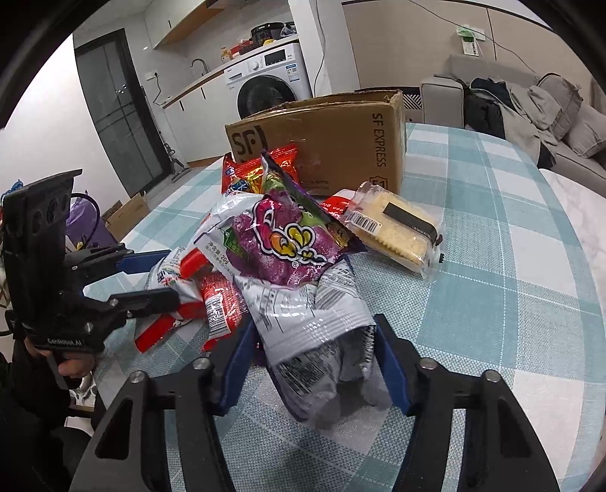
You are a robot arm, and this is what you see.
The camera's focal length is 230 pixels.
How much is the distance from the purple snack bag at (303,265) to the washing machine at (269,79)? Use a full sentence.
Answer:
The purple snack bag at (303,265) and the washing machine at (269,79) sit about 186.3cm from each other.
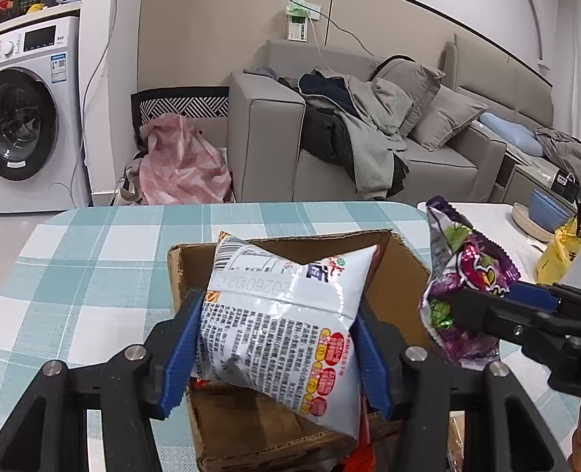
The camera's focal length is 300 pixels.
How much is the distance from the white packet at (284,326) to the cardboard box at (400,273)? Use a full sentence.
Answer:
The white packet at (284,326) and the cardboard box at (400,273) sit about 26.4cm from each other.
